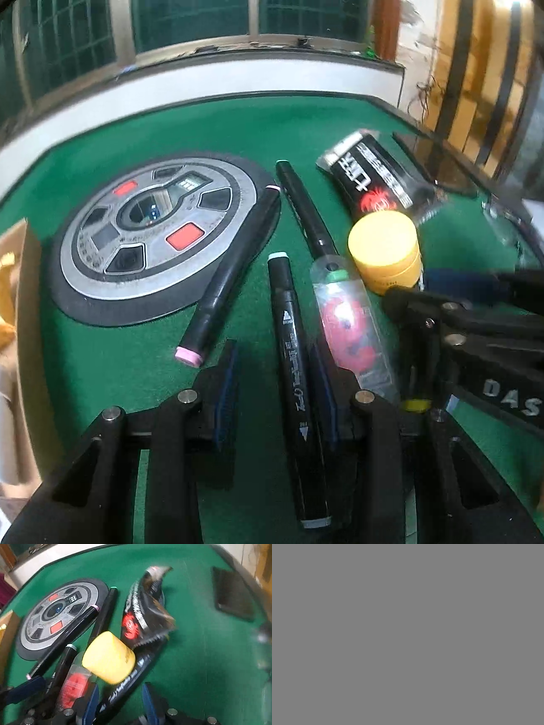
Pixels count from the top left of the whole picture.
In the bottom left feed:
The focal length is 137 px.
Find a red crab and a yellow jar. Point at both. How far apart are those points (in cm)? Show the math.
Red crab: at (144, 611), depth ≈ 11.4 cm
Yellow jar: at (109, 657), depth ≈ 11.3 cm
Offset in the image plane ≈ 5.0 cm
Depth offset = 11.4 - 11.3 = 0.1 cm
Distance = √(offset in the image plane² + depth offset²) = √(5.0² + 0.1²) = 5.0 cm
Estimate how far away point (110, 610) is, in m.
0.188
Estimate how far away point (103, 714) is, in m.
0.119
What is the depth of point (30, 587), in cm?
42.3
